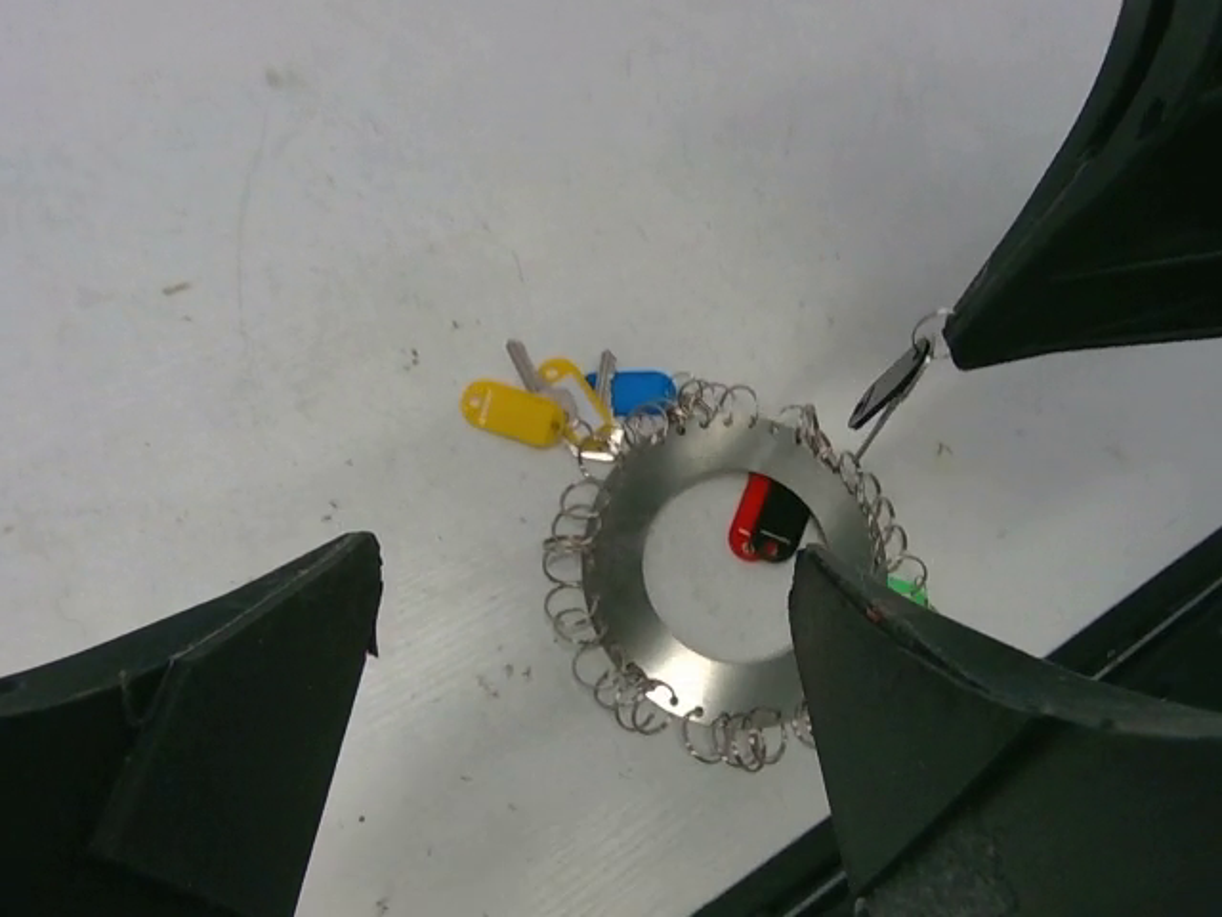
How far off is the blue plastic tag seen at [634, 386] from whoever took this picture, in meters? 0.357 m
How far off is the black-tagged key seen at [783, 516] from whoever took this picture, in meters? 0.345 m
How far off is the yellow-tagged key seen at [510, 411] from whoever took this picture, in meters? 0.342 m
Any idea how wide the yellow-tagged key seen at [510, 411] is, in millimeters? 23 mm
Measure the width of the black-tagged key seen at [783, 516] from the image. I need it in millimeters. 23 mm
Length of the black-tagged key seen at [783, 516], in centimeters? 3.3 cm
